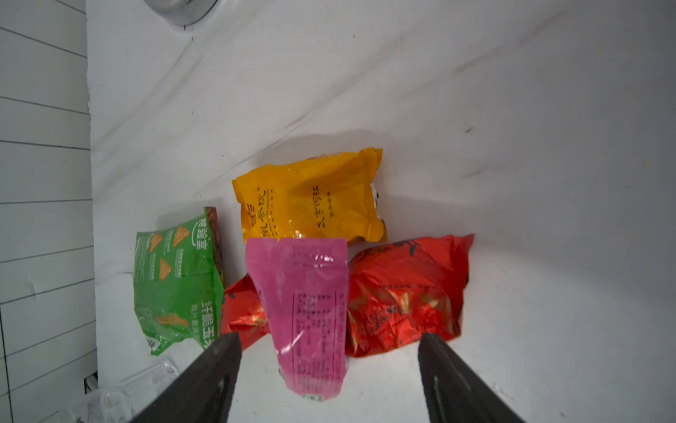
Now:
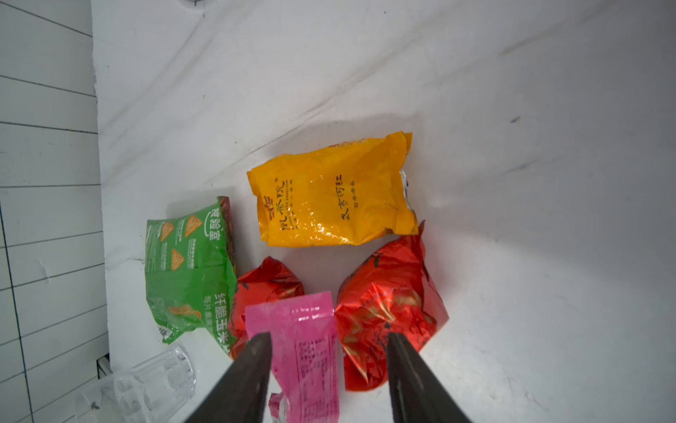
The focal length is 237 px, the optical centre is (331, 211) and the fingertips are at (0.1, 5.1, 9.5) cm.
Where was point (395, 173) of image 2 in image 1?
[367, 186]
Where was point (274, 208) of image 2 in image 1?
[256, 216]
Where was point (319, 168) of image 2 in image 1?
[298, 179]
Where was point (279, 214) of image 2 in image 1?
[260, 221]
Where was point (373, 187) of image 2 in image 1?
[347, 197]
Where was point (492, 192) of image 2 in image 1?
[452, 196]
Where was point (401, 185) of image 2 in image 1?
[372, 196]
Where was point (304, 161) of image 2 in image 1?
[284, 171]
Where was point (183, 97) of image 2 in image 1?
[173, 114]
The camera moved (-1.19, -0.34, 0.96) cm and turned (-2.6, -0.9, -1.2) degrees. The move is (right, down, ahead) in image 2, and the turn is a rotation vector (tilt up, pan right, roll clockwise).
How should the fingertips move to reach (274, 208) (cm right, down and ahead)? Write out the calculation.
In image 1: (256, 216)
Lens distortion: small
Corrected for the turn = (256, 216) rotated by (2.6, 0.9, 1.2) degrees = (260, 204)
Disparity in x = 260 - 274 = -14 px
Pixels from centre = 260 - 331 = -71 px
Depth = (focal length · move right - pixels from centre · move ahead) / disparity = (237 · (-1.19) - (-71) · 0.96) / (-14) = (-282.03 - (-68.16)) / (-14) = -213.87 / (-14) = 15.3 cm
Right of the camera = (x - centre x) · depth / focal length = (274 - 331) · 15.3 / 237 = -3.7 cm
Down from the camera = (y - centre y) · depth / focal length = (208 - 211) · 15.3 / 237 = -0.2 cm
Offset = (right, down, depth) - fingertips = (-3.7, -0.2, 15.3) - (0.1, 5.1, 9.5) = (-3.8, -5.3, 5.8) cm
Would closing now pinch that exact spot? no
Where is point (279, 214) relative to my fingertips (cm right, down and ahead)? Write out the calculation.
In image 1: (260, 221)
Lens distortion: small
Corrected for the turn = (260, 221) rotated by (2.6, 0.9, 1.2) degrees = (264, 209)
Disparity in x = 264 - 279 = -15 px
Pixels from centre = 264 - 331 = -67 px
Depth = (focal length · move right - pixels from centre · move ahead) / disparity = (237 · (-1.19) - (-67) · 0.96) / (-15) = (-282.03 - (-64.32)) / (-15) = -217.71 / (-15) = 14.5 cm
Right of the camera = (x - centre x) · depth / focal length = (279 - 331) · 14.5 / 237 = -3.2 cm
Down from the camera = (y - centre y) · depth / focal length = (214 - 211) · 14.5 / 237 = 0.2 cm
Offset = (right, down, depth) - fingertips = (-3.2, 0.2, 14.5) - (0.1, 5.1, 9.5) = (-3.3, -4.9, 5.0) cm
Would closing now pinch that exact spot? no
